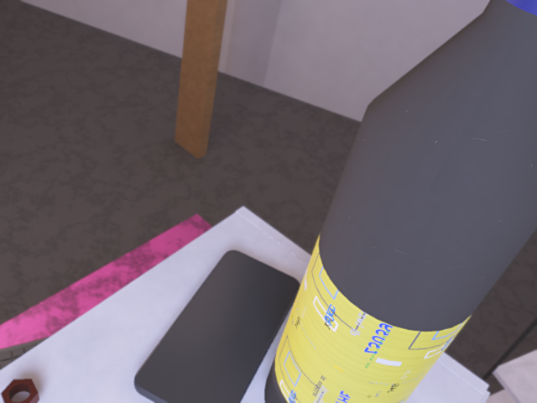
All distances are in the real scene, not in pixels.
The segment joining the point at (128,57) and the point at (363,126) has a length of 308.9 centimeters.
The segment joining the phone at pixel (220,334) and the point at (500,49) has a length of 28.6 centimeters.
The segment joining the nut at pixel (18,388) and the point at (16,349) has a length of 62.1 centimeters.
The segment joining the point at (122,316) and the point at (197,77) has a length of 198.4 centimeters.
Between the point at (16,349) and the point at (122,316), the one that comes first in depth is the point at (122,316).
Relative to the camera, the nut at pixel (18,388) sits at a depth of 34.3 centimeters.
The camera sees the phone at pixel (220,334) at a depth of 39.7 centimeters.
